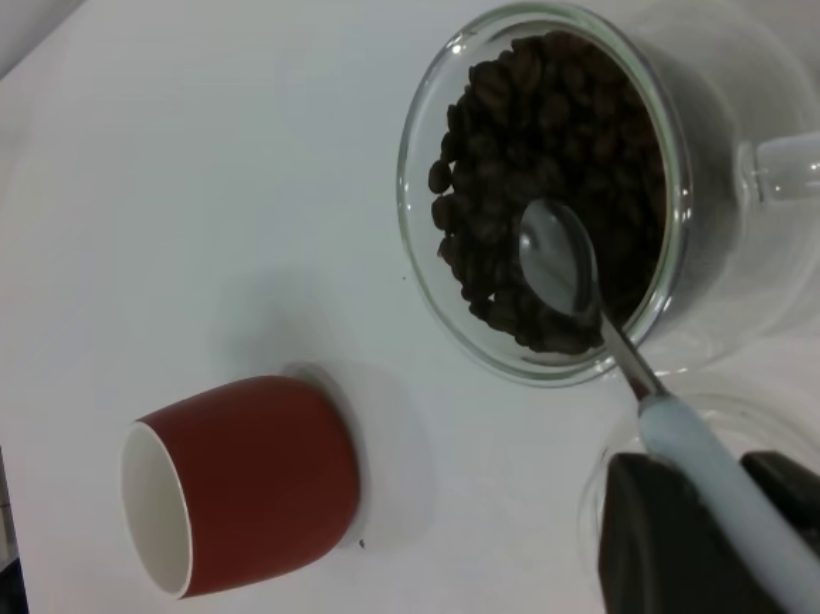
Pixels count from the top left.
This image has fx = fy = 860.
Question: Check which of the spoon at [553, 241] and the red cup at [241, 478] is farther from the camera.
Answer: The red cup.

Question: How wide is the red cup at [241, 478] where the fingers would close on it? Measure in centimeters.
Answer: Approx. 11.2 centimeters.

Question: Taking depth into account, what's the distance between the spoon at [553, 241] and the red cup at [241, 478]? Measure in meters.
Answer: Approx. 0.215 meters.

